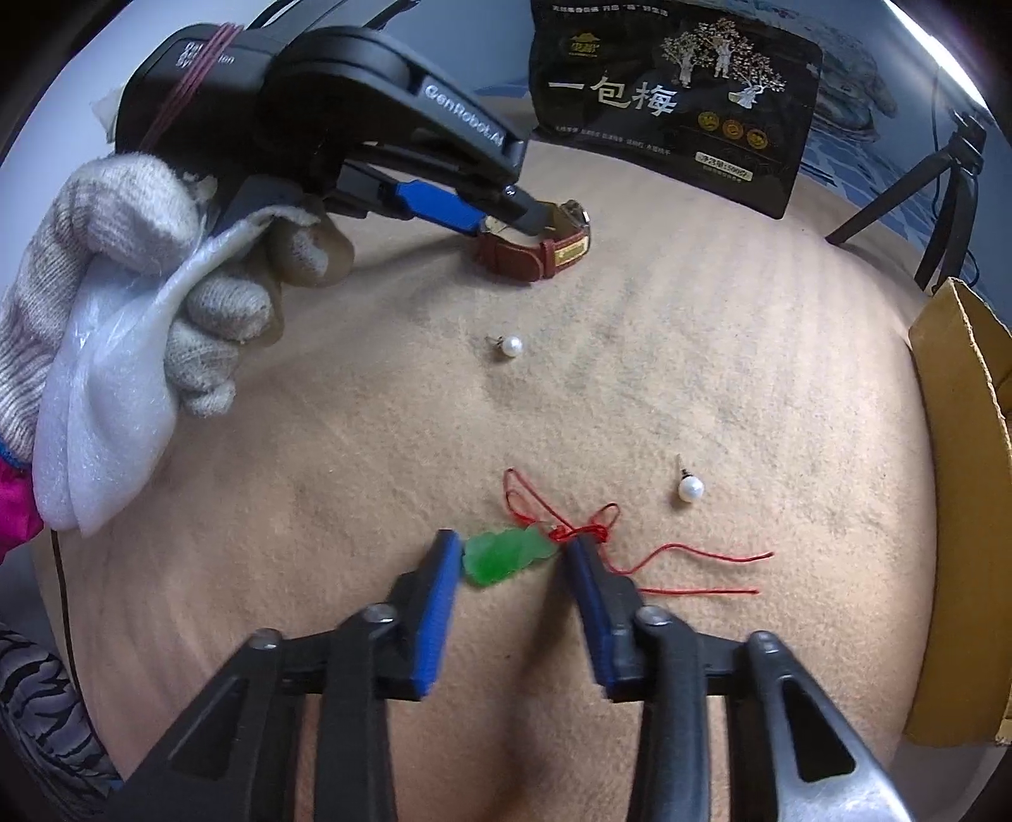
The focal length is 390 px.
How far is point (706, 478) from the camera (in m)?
0.130
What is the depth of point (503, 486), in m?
0.136
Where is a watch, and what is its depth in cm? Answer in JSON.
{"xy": [560, 246], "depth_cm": 17.4}
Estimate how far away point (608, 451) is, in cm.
13.9
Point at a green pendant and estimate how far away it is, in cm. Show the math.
Location: (493, 558)
Edges: (501, 532), (516, 572)
Size in pixels = sqrt((516 - 501)**2 + (572 - 532)**2) = 43 px
True size ~ 1.4 cm
Depth = focal length * true size / size in pixels = 390 * 1.4 / 43 = 12.7 cm
